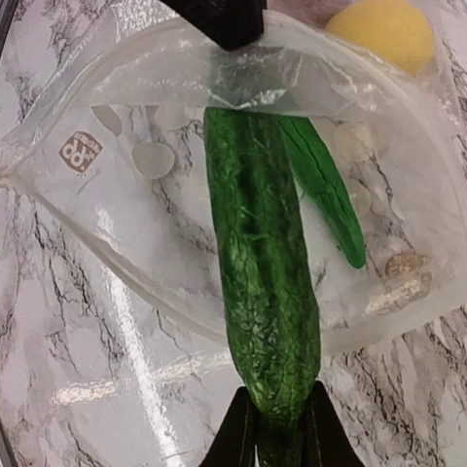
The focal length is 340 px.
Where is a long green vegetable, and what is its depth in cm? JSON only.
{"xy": [270, 305], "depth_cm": 8.4}
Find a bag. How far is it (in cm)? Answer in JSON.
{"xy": [141, 228], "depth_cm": 19.9}
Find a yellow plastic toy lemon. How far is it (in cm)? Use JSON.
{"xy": [391, 28], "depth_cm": 17.4}
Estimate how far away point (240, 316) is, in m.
0.085
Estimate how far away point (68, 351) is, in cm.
17.8
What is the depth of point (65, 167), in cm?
21.5
